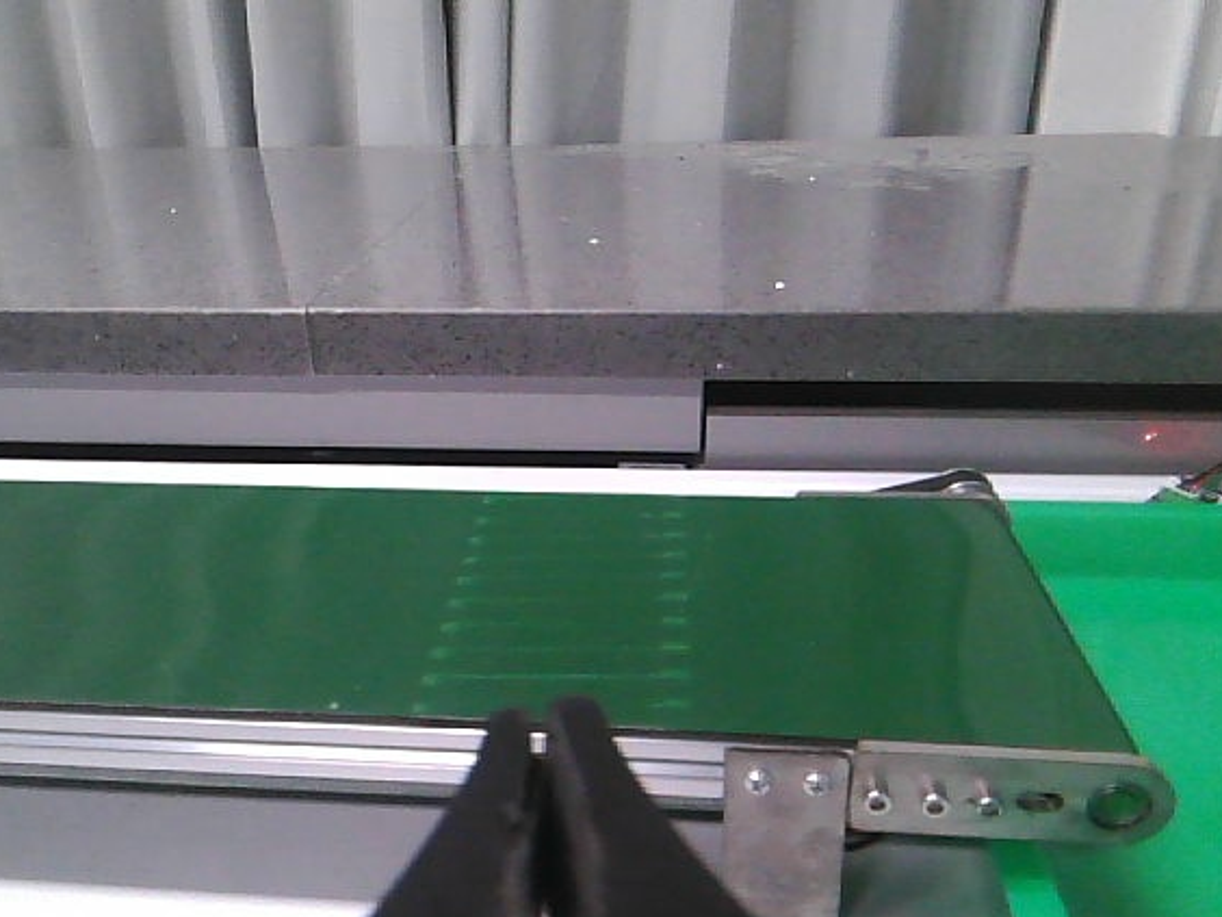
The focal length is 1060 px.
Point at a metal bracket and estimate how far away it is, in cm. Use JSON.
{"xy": [785, 792], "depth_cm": 28.9}
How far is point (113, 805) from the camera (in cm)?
37.8
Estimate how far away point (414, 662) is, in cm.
32.9
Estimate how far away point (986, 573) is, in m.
0.360
